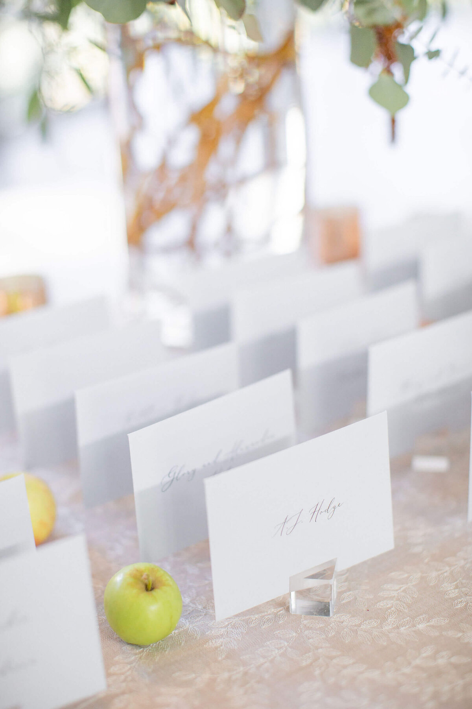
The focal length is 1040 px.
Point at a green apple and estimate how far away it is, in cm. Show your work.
Pixel: (142, 603)
Opposite edges: (136, 563), (148, 644)
Apparent span = sqrt((148 - 136)^2 + (644 - 563)^2) = 82 px
Physical span ≈ 4.6 cm
Depth = focal length * physical span / apparent span = 1040 * 4.6 / 82 = 58.3 cm
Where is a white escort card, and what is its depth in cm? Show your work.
Pixel: (299, 513)
Opposite edges: (212, 573), (388, 452)
Apparent span = sqrt((388 - 212)^2 + (573 - 452)^2) = 214 px
Physical span ≈ 12.2 cm
Depth = focal length * physical span / apparent span = 1040 * 12.2 / 214 = 59.3 cm
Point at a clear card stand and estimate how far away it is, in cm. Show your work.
Pixel: (314, 591)
Opposite edges: (299, 615), (334, 559)
Apparent span = sqrt((334 - 299)^2 + (615 - 559)^2) = 66 px
Physical span ≈ 3.9 cm
Depth = focal length * physical span / apparent span = 1040 * 3.9 / 66 = 61.5 cm
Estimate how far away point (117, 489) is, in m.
0.701
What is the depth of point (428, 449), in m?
0.786
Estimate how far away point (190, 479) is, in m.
0.639
